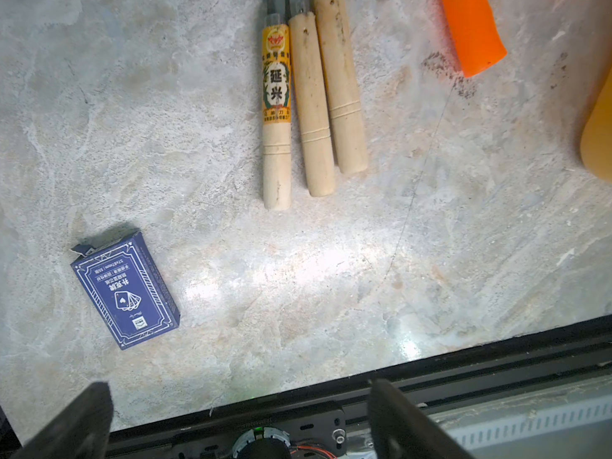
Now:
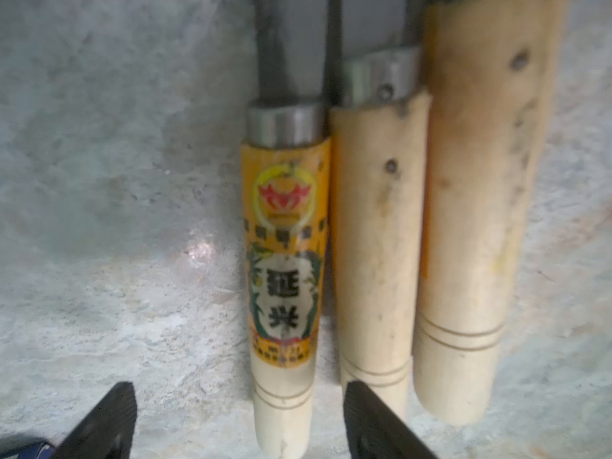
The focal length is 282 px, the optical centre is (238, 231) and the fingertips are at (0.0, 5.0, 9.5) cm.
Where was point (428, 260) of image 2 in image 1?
[326, 75]
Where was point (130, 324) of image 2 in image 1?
[206, 131]
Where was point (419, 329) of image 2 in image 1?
[330, 115]
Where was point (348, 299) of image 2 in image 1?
[300, 94]
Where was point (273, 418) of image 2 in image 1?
[273, 164]
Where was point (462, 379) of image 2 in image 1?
[349, 132]
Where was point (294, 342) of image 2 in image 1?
[281, 107]
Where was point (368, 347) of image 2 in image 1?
[309, 114]
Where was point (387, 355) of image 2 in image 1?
[317, 118]
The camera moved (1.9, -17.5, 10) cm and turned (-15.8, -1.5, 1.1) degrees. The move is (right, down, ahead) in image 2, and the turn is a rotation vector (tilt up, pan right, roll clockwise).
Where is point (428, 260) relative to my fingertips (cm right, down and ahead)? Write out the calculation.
In image 1: (326, 75)
Lens distortion: small, but non-square pixels can throw off triangulation
Estimated depth ≈ 7.6 cm
Right of the camera = (x - centre x) * depth / focal length = (428 - 238) * 7.6 / 282 = 5.1 cm
Down from the camera = (y - centre y) * depth / focal length = (260 - 231) * 7.6 / 282 = 0.8 cm
Offset = (right, down, depth) - fingertips = (5.1, 0.8, 7.6) - (0.0, 5.0, 9.5) = (5.1, -4.2, -1.9) cm
If I closed now, would that point be between the fingertips? no
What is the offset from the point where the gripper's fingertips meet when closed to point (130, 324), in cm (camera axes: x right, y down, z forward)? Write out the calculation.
In image 1: (206, 131)
Lens distortion: small
Without the rotation = (206, 131) rotated by (15.8, 1.5, -1.1) degrees = (206, 32)
Shift in y = 32 - 324 = -292 px
Pixels from centre = 32 - 231 = -199 px
Depth = (focal length * move down - pixels from centre * move ahead) / shift = (282 * (-17.5) - (-199) * 10) / (-292) = (-4935 - (-1990)) / (-292) = -2945 / (-292) = 10.1 cm
Right of the camera ≈ -3.9 cm
Down from the camera ≈ 3.1 cm
Offset = (right, down, depth) - fingertips = (-3.9, 3.1, 10.1) - (0.0, 5.0, 9.5) = (-3.9, -1.9, 0.6) cm
If I closed now, would that point be between the fingertips? maybe
